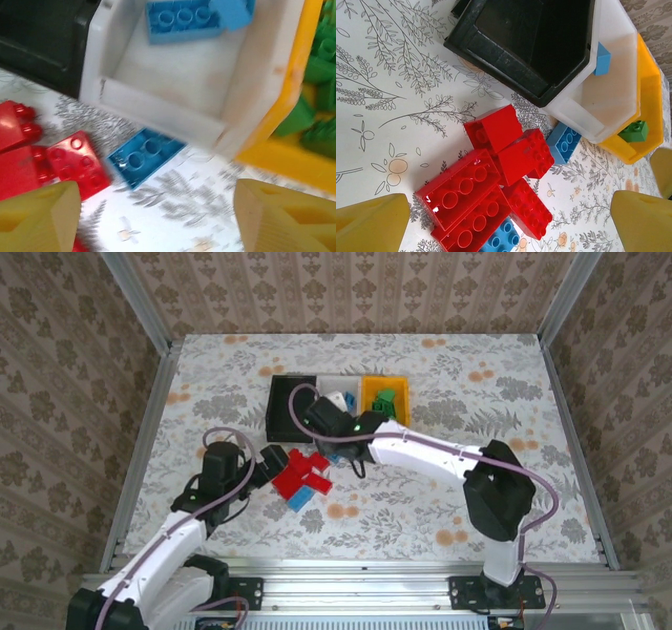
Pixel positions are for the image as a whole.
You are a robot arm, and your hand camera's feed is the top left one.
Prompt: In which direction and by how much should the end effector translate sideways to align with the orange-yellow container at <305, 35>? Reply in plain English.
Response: Should be 3.7 inches right.

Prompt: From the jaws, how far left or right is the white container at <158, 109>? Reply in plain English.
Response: Just about 0.1 inches right.

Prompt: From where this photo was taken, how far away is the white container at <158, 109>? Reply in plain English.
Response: Somewhere near 7.0 inches.

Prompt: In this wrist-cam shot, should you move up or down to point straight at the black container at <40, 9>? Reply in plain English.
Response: Shift up.

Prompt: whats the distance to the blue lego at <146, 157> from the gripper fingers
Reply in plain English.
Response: It's 4.0 inches.

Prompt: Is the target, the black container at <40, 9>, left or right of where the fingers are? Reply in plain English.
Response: left

